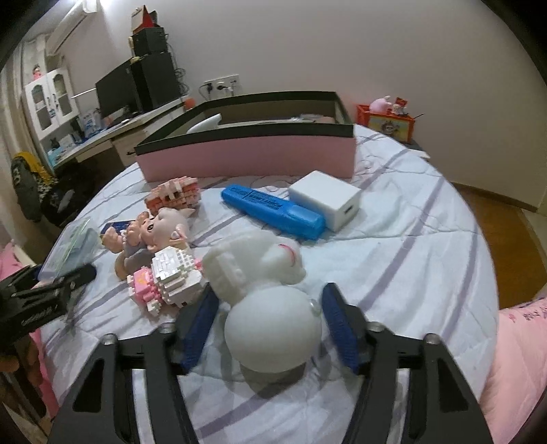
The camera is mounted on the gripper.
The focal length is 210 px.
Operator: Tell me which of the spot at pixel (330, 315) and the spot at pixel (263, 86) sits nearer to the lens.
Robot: The spot at pixel (330, 315) is closest.
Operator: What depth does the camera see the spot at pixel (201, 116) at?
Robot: The camera is 372 mm from the spot at pixel (201, 116).
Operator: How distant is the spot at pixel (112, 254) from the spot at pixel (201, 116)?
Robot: About 334 mm, straight-line.
